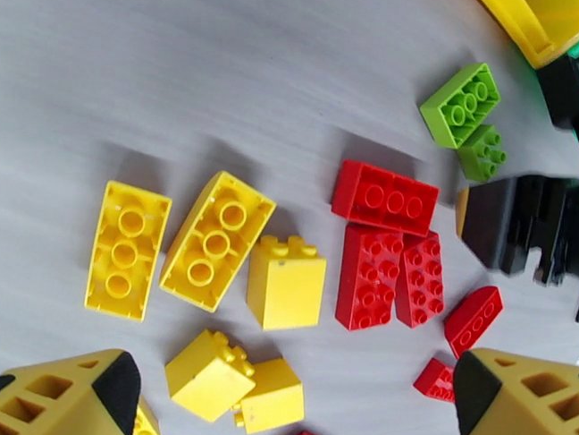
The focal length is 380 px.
[request] Along the approach direction, how far is the yellow bricks past the fingertips, in inches?
[reply] About 3.8 inches
[request] Is the yellow bricks left or right of the robot hand?
[reply] Left
